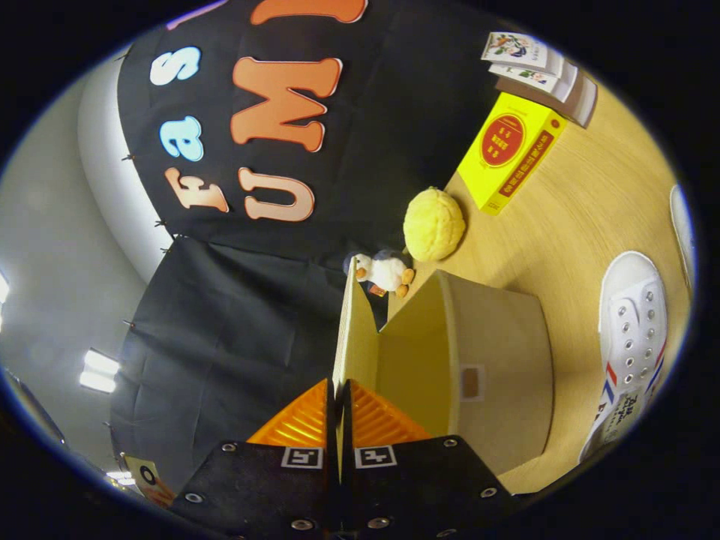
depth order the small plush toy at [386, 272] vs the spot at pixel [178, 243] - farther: the spot at pixel [178, 243]
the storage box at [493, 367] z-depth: 7.0in
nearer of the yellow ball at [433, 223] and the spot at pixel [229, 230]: the yellow ball at [433, 223]
